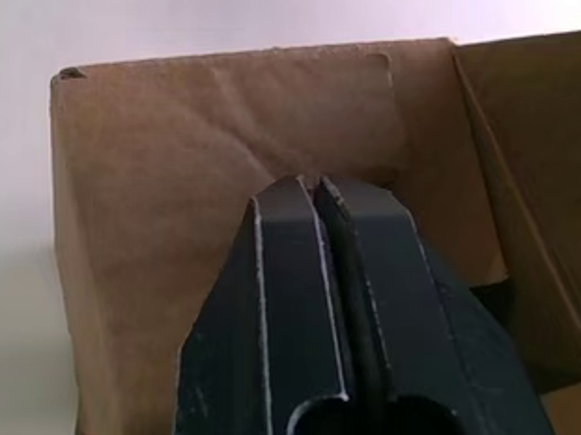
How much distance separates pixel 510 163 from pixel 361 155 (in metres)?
0.02

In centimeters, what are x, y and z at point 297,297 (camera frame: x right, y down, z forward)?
(0.1, 0.7, 6.9)

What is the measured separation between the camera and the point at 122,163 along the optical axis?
3.95 inches

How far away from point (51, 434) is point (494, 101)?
0.09 metres

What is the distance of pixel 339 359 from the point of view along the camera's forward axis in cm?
6.4

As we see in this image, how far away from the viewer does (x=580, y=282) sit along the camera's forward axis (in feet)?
0.34

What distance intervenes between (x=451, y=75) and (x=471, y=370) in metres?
0.07

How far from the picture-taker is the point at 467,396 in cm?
6.1

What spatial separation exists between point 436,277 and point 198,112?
0.152 ft

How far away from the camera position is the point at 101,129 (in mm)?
101

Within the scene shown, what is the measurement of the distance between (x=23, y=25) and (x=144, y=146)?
81 mm

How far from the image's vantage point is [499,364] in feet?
0.22

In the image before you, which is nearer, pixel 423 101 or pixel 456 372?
pixel 456 372

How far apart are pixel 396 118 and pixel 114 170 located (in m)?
0.04

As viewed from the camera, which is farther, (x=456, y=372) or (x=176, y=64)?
(x=176, y=64)

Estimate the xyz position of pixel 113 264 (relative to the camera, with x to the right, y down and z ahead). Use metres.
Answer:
(-0.023, 0.006, 0.095)

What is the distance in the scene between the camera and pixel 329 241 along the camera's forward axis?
8.6 centimetres

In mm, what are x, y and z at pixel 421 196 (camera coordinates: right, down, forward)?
(20, -3, 112)

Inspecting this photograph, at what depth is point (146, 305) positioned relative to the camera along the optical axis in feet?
0.31

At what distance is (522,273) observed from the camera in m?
0.11

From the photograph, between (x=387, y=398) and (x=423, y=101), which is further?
(x=423, y=101)
